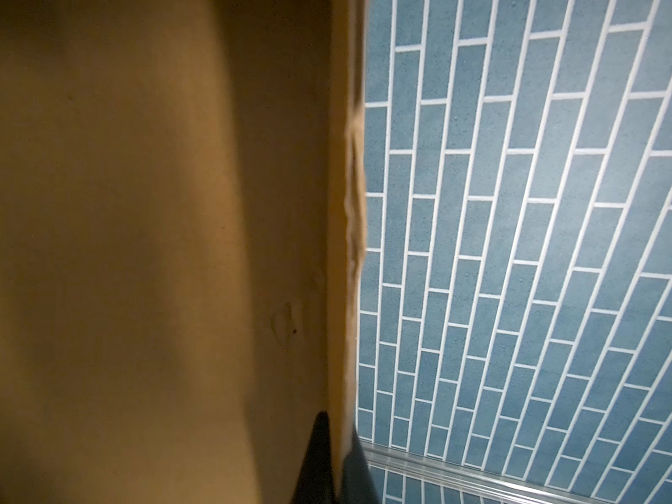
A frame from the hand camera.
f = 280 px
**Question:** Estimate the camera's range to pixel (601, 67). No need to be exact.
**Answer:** roughly 36 cm

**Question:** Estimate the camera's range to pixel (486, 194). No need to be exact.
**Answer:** roughly 44 cm

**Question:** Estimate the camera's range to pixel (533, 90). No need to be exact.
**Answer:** roughly 39 cm

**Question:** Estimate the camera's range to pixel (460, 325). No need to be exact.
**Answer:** roughly 52 cm

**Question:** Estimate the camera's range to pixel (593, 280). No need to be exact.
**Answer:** roughly 44 cm

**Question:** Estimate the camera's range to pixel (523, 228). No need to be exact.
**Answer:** roughly 44 cm

